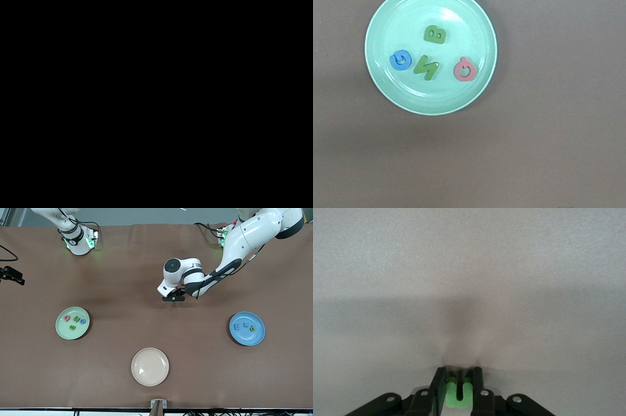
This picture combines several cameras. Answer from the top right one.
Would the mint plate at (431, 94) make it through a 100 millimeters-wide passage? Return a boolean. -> False
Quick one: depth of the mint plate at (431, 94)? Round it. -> 0.57 meters
